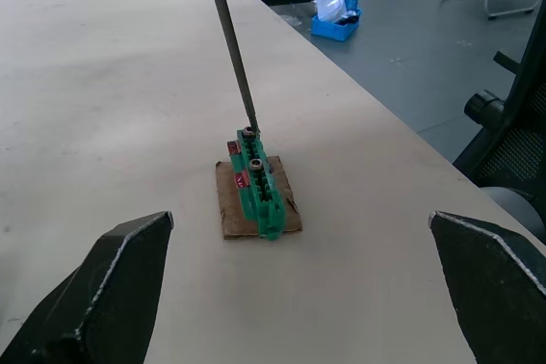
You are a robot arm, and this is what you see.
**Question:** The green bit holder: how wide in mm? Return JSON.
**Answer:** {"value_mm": 14}

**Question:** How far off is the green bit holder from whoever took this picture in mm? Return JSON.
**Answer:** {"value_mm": 131}

